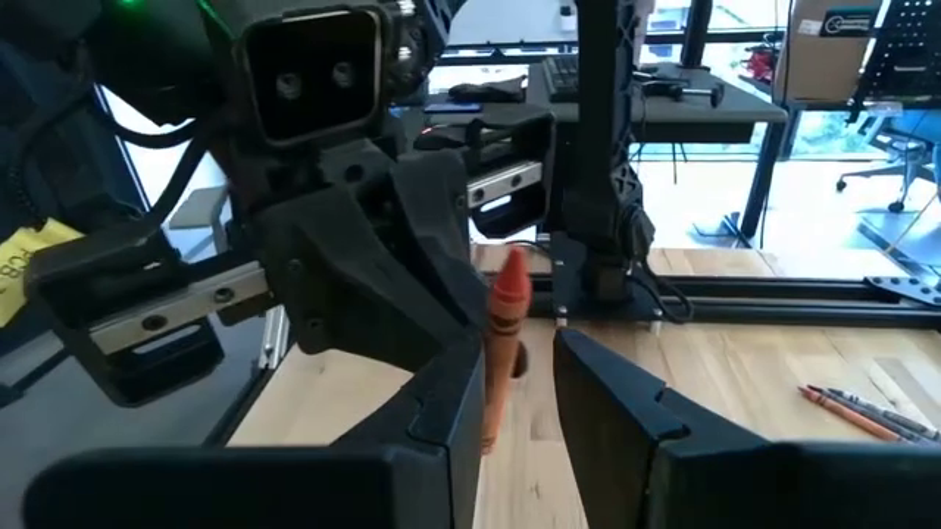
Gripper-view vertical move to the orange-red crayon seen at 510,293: up
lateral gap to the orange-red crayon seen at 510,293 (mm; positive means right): -4
